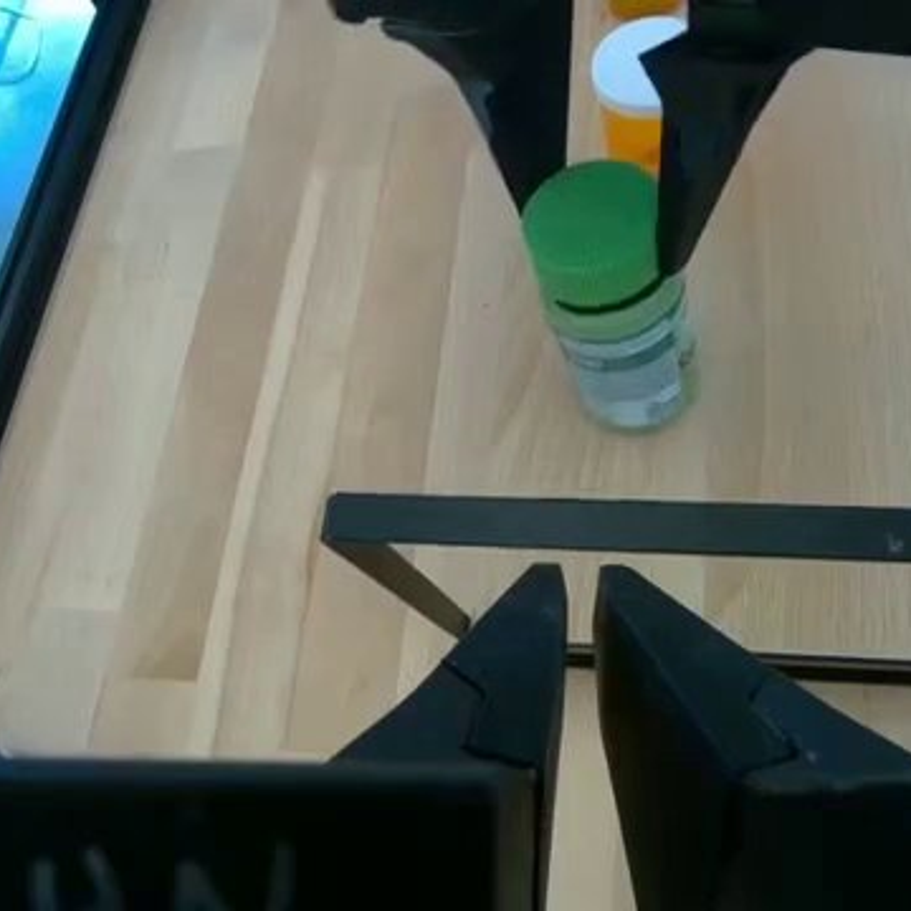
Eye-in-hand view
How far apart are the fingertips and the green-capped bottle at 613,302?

15.0 centimetres

